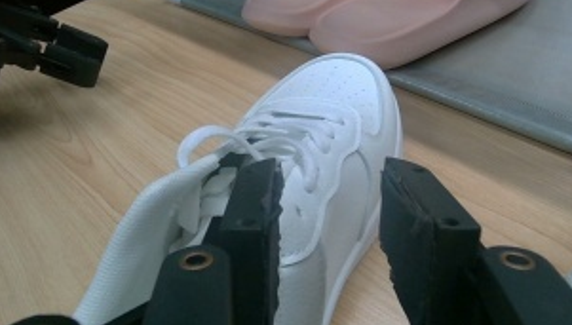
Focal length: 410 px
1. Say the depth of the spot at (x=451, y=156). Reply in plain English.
In camera coordinates, the spot at (x=451, y=156) has a depth of 264 millimeters.
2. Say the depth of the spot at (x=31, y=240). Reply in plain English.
In camera coordinates, the spot at (x=31, y=240) has a depth of 268 millimeters.
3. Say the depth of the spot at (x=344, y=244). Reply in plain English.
In camera coordinates, the spot at (x=344, y=244) has a depth of 192 millimeters.
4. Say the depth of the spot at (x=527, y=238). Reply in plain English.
In camera coordinates, the spot at (x=527, y=238) has a depth of 217 millimeters.
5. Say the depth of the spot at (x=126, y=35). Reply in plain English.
In camera coordinates, the spot at (x=126, y=35) has a depth of 448 millimeters.
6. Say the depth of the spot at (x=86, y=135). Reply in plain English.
In camera coordinates, the spot at (x=86, y=135) has a depth of 337 millimeters.
